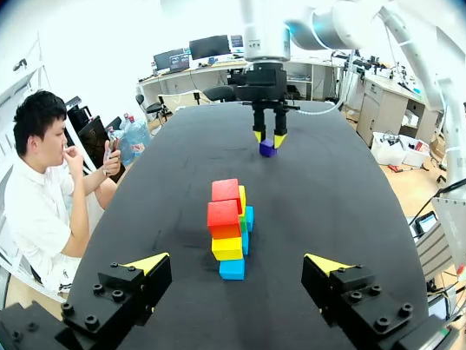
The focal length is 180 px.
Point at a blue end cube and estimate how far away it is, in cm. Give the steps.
Position in the image: (232, 270)
Opposite edges: (219, 269), (244, 269)
Apparent span = 244 − 219 = 25 px
Real span ≈ 3.2 cm
Distance from the camera = focal length × real span / apparent span = 180 × 3.2 / 25 = 23.0 cm
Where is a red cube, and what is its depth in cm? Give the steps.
Position in the image: (224, 225)
Opposite edges: (221, 201), (225, 238)
Apparent span = √((225 − 221)² + (238 − 201)²) = 37 px
Real span ≈ 3.8 cm
Distance from the camera = focal length × real span / apparent span = 180 × 3.8 / 37 = 18.5 cm
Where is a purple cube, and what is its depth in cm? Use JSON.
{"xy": [266, 148], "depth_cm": 41.5}
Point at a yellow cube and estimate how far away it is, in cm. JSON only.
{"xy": [228, 248], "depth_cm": 18.5}
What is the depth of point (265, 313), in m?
0.202
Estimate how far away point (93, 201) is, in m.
0.730
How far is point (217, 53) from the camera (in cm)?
225.4
